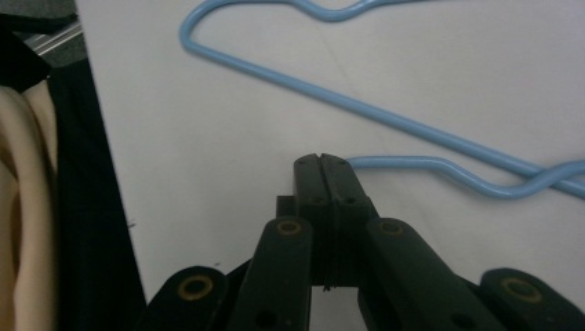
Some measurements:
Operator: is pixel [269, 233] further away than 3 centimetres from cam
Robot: Yes.
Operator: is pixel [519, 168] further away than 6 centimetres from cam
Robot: Yes.
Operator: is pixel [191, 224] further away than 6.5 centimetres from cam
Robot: Yes.
